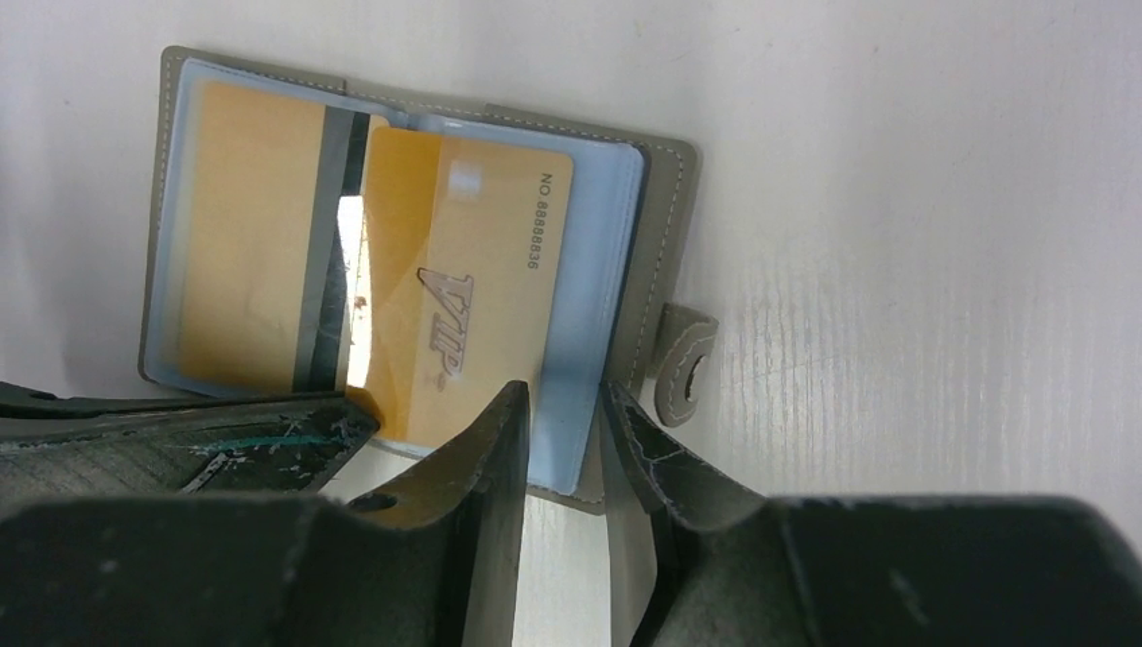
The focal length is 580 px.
**Question:** how long is the gold card located at (465, 196) actually, not in the image
(Unit: cm) Format: JSON
**Answer:** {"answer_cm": 8.4}

**Question:** The gold card located at (465, 196): how wide? (Unit: cm) Format: JSON
**Answer:** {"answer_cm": 5.3}

**Question:** How far is the gold card located at (465, 196) from the wallet located at (624, 337)? (Unit: cm) Format: JSON
**Answer:** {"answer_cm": 5.6}

**Question:** What distance is the gold card located at (465, 196) from the camera at? (Unit: cm) Format: JSON
**Answer:** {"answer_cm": 15.0}

